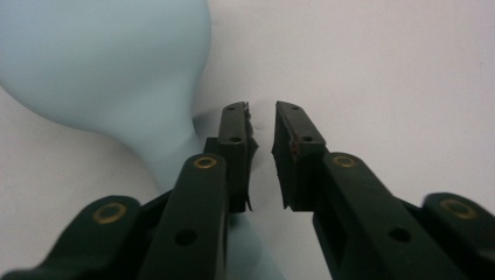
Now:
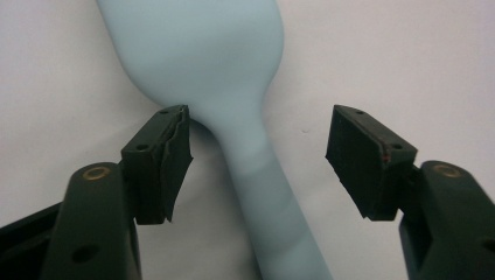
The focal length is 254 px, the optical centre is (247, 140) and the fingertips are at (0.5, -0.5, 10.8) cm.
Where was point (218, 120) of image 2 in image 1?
[130, 130]
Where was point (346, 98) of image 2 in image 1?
[306, 89]
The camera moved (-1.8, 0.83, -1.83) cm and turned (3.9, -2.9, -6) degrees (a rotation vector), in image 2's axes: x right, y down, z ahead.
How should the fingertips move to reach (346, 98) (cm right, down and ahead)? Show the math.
Same point in image 1: (306, 89)
Lens distortion: small
With the camera's turn undone = (306, 89) rotated by (-3.9, 2.9, 6) degrees = (323, 113)
Shift in x = 323 - 346 = -23 px
Pixels from centre = 323 - 247 = 76 px
Depth = (focal length * move right - pixels from centre * move ahead) / shift = (254 * (-1.8) - 76 * (-1.83)) / (-23) = (-457.2 - (-139.08)) / (-23) = -318.12 / (-23) = 13.8 cm
Right of the camera = (x - centre x) * depth / focal length = (346 - 247) * 13.8 / 254 = 5.4 cm
Down from the camera = (y - centre y) * depth / focal length = (98 - 140) * 13.8 / 254 = -2.3 cm
From the fingertips = (right, down, depth) - fingertips = (5.4, -2.3, 13.8) - (0.5, -0.5, 10.8) = (4.9, -1.8, 3.0) cm
Between the fingers? no
